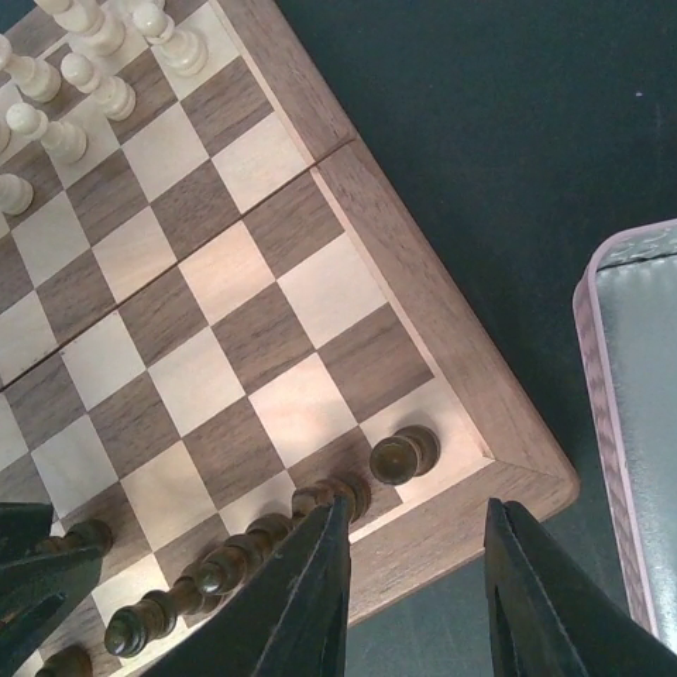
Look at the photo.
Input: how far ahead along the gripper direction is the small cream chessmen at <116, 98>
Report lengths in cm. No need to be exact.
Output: 16 centimetres
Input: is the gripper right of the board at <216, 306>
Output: yes
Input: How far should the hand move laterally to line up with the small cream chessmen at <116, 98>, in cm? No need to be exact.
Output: left: 12 centimetres
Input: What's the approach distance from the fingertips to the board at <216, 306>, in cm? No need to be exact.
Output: 12 centimetres
